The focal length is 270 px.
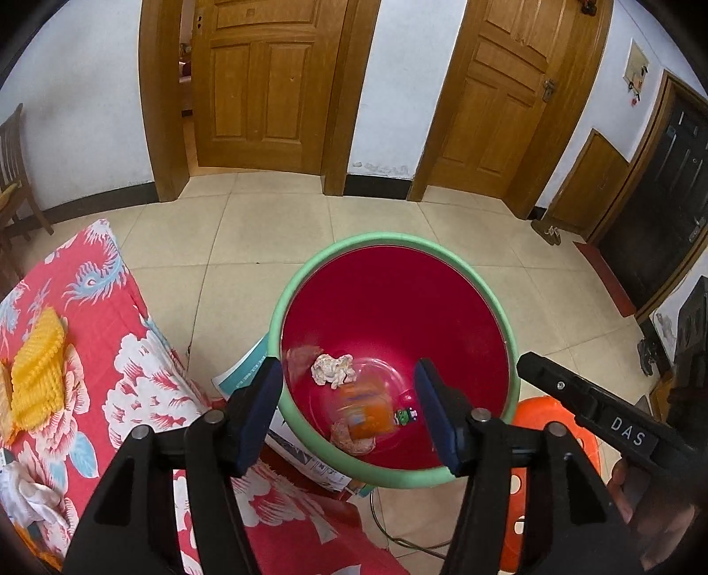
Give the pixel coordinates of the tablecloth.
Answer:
(110,332)

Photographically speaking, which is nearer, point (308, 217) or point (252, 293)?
point (252, 293)

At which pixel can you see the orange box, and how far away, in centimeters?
[364,408], 38.7 centimeters

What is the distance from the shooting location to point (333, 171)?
3.957 ft

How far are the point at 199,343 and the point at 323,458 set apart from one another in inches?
28.28

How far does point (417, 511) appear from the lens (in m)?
0.54

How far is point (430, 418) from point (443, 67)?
1.31m

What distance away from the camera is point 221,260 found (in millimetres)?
939

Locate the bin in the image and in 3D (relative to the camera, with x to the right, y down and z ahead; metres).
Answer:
(283, 309), at (-0.059, 0.014, 0.229)

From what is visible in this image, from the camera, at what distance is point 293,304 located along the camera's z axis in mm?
243

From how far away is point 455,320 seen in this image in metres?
0.33

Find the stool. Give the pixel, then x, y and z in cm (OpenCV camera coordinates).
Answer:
[552, 411], at (29.8, 17.4, 29.4)

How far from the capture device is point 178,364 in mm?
183

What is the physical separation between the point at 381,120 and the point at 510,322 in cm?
103.0

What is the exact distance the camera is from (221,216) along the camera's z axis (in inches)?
43.06

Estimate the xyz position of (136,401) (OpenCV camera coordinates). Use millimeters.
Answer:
(-154, 77, 138)

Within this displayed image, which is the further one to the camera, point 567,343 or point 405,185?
point 405,185

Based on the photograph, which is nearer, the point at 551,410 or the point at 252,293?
the point at 551,410

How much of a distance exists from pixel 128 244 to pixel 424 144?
4.816 ft

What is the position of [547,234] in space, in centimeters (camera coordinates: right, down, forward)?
(132.2, -40.3, 146.3)

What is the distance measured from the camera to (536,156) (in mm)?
1311
